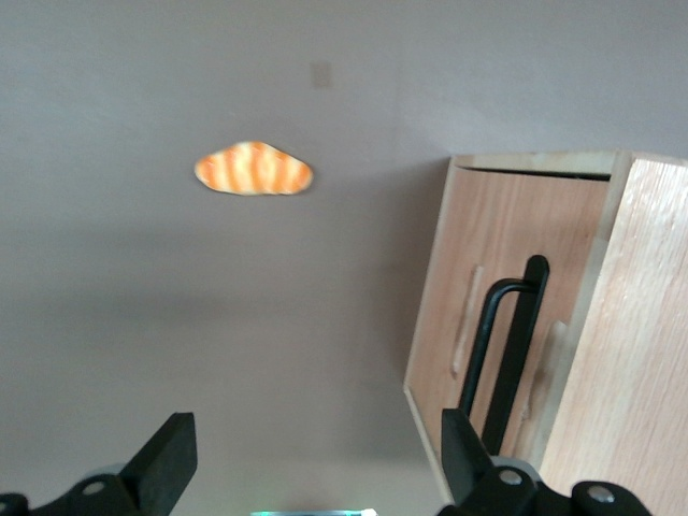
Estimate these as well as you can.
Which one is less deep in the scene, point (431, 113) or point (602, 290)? Point (602, 290).
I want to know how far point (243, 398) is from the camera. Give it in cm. Approx. 60.2 cm.
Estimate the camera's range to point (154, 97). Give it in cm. Approx. 49.9 cm.
